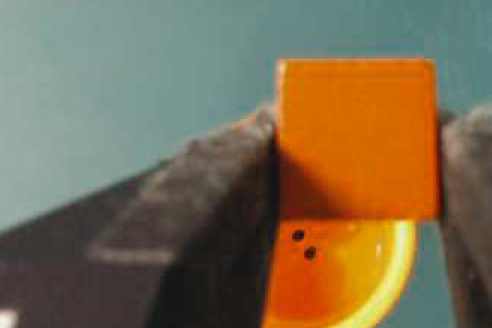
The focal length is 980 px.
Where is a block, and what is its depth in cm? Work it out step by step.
Location: (357, 119)
Edge pixels: (279, 139), (437, 139)
Apparent size = 437 - 279 = 158 px
True size: about 2.3 cm
Distance from the camera = focal length * true size / apparent size = 980 * 2.3 / 158 = 14.3 cm
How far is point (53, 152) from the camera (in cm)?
29.3
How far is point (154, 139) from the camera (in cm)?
29.5
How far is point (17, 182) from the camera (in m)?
0.29
